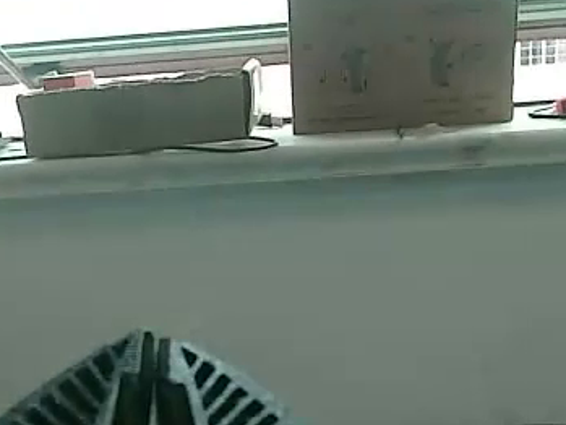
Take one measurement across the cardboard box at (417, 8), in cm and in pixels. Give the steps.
Physical span ≈ 17.2 cm
Edge pixels: (290, 15), (516, 3)
Span in the image = √((516 - 290)² + (15 - 3)²) = 226 px
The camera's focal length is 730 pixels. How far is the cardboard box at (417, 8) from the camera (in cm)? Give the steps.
Depth = focal length · physical span / span in the image = 730 · 17.2 / 226 = 55.6 cm
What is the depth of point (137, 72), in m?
0.875
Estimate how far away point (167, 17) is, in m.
0.873
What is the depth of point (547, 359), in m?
0.584
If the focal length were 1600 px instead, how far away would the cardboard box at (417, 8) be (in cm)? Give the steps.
Depth = focal length · physical span / span in the image = 1600 · 17.2 / 226 = 121.8 cm
